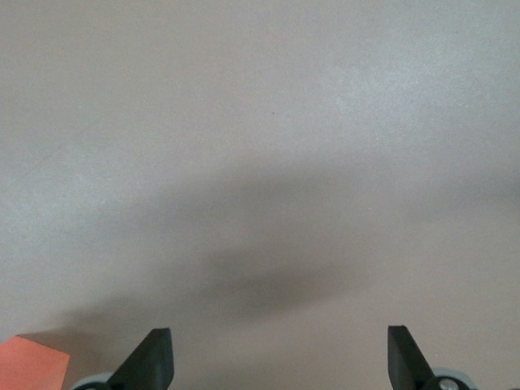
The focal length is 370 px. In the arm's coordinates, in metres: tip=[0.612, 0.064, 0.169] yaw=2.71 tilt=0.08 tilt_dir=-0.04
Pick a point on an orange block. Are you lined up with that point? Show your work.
Orange block: pixel (32, 367)
Spot straight below the gripper: (305, 236)
Error right in the picture ≈ -0.253 m
Error up in the picture ≈ -0.119 m
Picture right, in the arm's axes = (cos(yaw), sin(yaw)) = (cos(2.71), sin(2.71)) = (-0.908, 0.418)
Picture up, in the arm's axes = (-sin(yaw), cos(yaw)) = (-0.418, -0.908)
Move = error right * picture right + error up * picture up = -0.253 * (-0.908, 0.418) + (-0.119) * (-0.418, -0.908) = (0.279, 0.002) m
New position = tip + move = (0.612, 0.064) + (0.279, 0.002) = (0.891, 0.066) m
Distance to move = sqrt(0.279^2 + 0.002^2) = 0.279 m
Lined up (within 0.02 m)? 0.279 >= 0.02, so no
